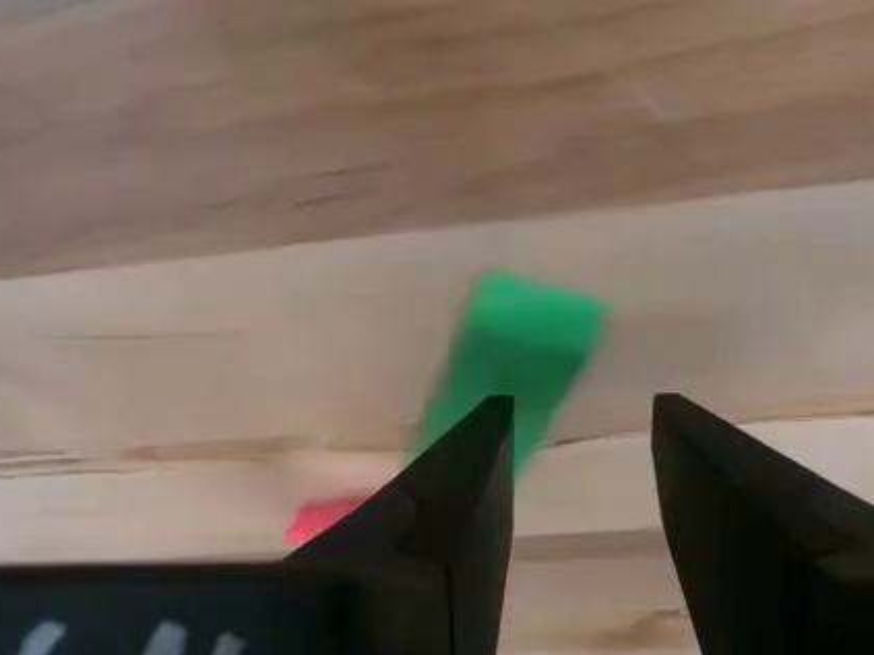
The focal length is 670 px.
how much do i slide the jaws over and up or down so they're lined up on the green eraser at column 515, row 362
In centimeters, please. Reply in plain English. -> Approximately 1.3 cm left and 0.5 cm up.
